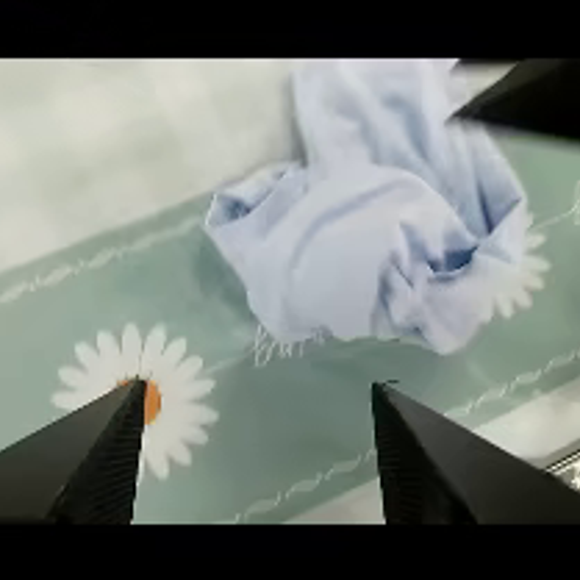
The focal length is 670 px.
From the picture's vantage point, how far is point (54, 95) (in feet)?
1.677

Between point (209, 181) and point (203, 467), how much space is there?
220 mm

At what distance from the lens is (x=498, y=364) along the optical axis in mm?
552

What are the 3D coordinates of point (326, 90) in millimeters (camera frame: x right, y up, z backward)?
(30, 166, -559)

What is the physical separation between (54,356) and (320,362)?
19.9 cm

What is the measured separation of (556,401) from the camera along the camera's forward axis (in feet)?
1.831

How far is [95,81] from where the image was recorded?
0.520 meters

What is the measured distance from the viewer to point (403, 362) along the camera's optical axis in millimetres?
535

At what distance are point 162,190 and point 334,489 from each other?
0.870 ft

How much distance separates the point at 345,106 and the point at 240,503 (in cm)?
33.0

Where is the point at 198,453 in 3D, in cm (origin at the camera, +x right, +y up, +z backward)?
(-6.8, -12.1, -48.9)

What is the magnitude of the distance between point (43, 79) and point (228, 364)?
26.3 cm

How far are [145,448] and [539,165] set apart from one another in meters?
0.408

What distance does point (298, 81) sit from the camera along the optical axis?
0.555 metres

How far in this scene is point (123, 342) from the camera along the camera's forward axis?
0.492 meters

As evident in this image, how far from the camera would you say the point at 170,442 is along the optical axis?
0.487 metres

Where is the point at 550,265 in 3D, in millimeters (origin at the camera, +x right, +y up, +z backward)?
(222, 21, -577)

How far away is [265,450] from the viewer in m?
0.499
